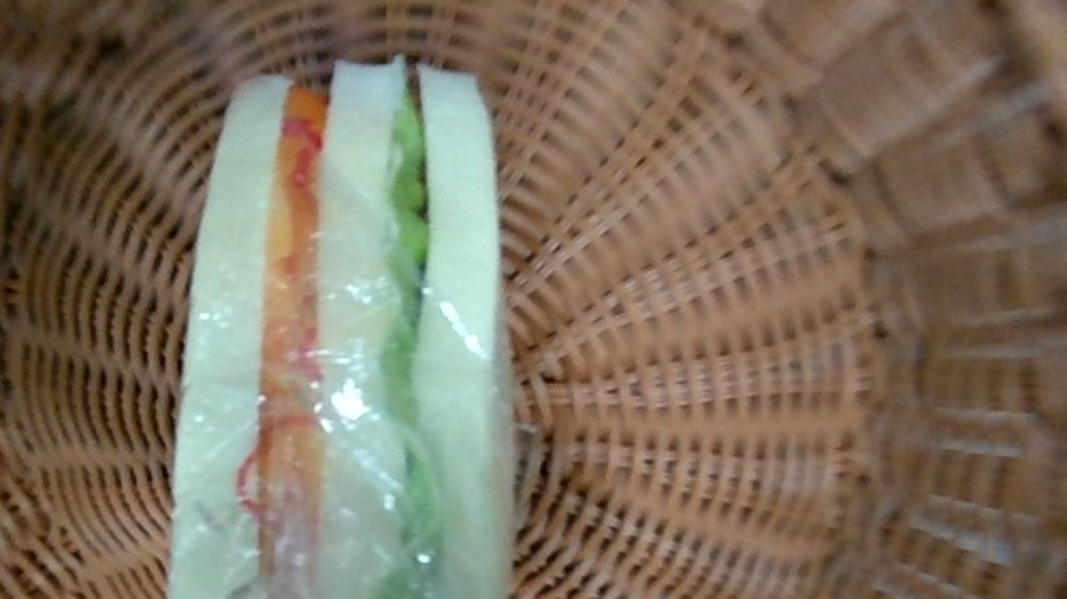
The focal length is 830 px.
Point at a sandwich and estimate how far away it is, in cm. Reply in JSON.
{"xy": [346, 457], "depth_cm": 11.1}
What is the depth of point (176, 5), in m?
0.18
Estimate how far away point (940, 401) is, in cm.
17.2
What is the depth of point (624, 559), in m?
0.21
